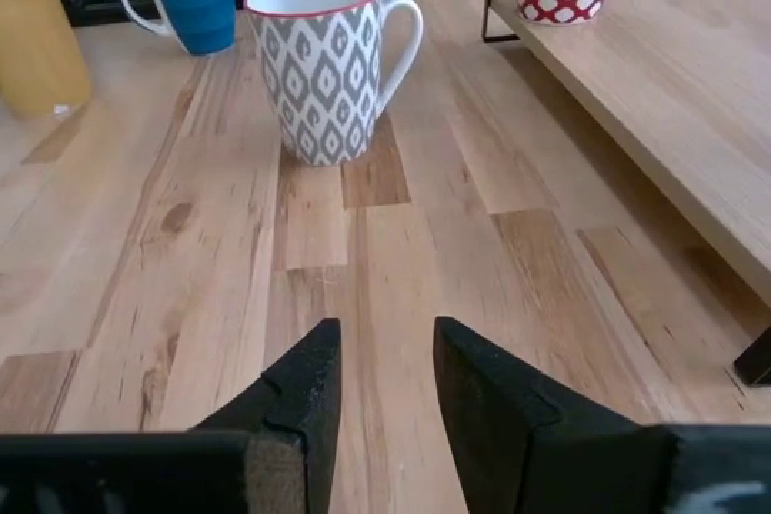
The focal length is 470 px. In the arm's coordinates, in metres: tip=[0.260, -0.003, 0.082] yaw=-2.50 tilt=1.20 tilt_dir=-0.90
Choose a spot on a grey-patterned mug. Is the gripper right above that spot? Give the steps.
Grey-patterned mug: pixel (317, 34)
Spot straight below the gripper: (394, 496)
Error right in the picture ≈ -0.029 m
Error up in the picture ≈ 0.217 m
Picture right, in the arm's axes = (cos(yaw), sin(yaw)) = (cos(-2.50), sin(-2.50)) = (-0.801, -0.598)
Picture up, in the arm's axes = (-sin(yaw), cos(yaw)) = (0.598, -0.801)
Move = error right × picture right + error up × picture up = -0.029 × (-0.801, -0.598) + 0.217 × (0.598, -0.801) = (0.153, -0.156) m
New position = tip + move = (0.260, -0.003) + (0.153, -0.156) = (0.413, -0.159) m
Length of the move = √(0.153² + (-0.156)²) = 0.219 m
Lined up (within 0.02 m)? 0.219 ≥ 0.02, so no
